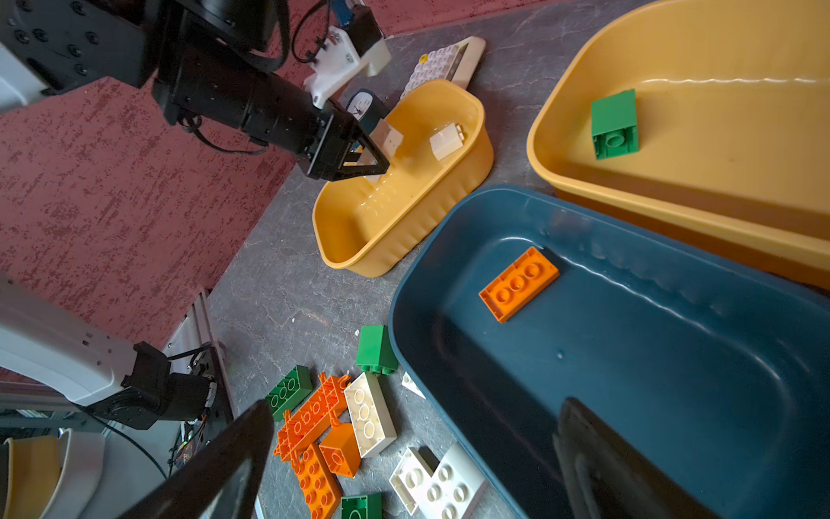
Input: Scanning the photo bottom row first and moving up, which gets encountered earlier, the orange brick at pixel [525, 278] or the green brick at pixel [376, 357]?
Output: The green brick
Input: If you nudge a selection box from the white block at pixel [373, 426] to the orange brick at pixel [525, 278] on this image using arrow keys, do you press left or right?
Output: Right
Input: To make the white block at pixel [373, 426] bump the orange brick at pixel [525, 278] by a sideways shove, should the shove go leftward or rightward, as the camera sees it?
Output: Rightward
